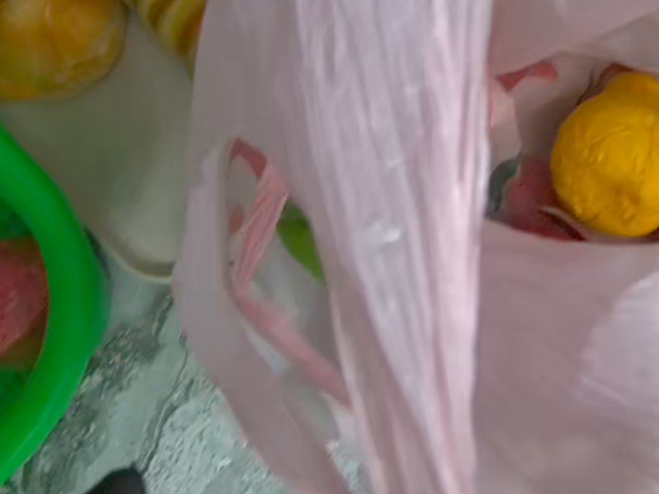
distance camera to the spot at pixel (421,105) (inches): 3.2
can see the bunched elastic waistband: no
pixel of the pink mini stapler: not in frame
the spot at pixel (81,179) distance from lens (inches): 13.6
